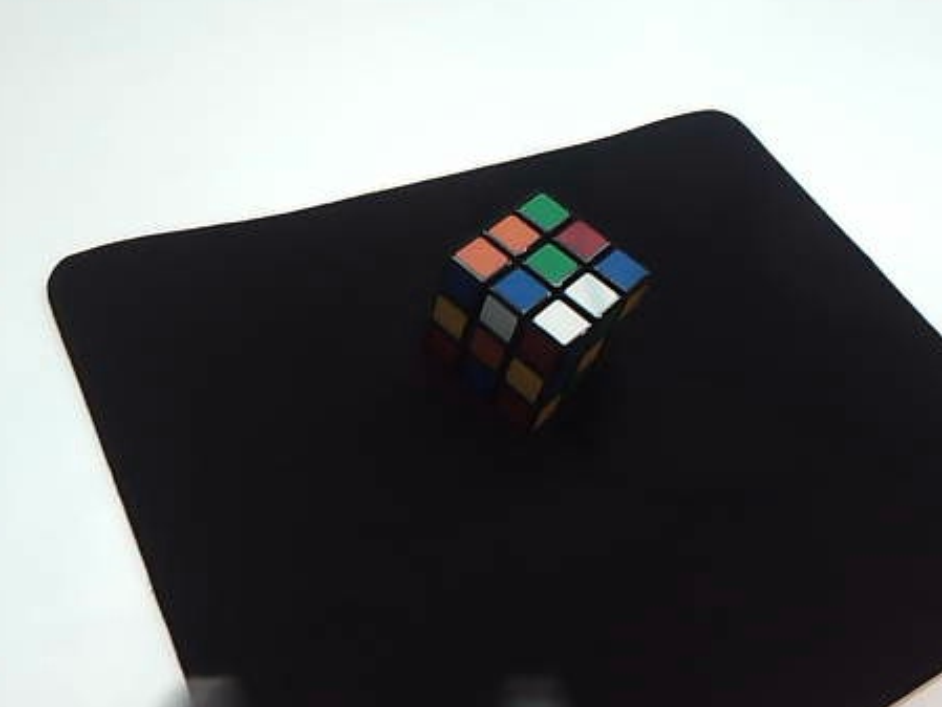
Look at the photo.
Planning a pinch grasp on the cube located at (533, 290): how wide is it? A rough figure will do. 7 centimeters
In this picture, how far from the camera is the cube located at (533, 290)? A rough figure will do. 34 centimeters
